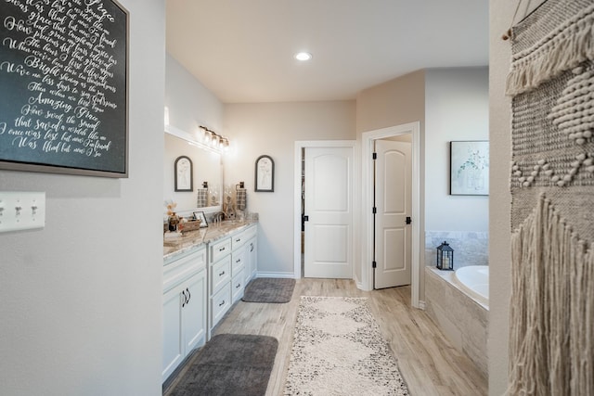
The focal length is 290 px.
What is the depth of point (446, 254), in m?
3.00
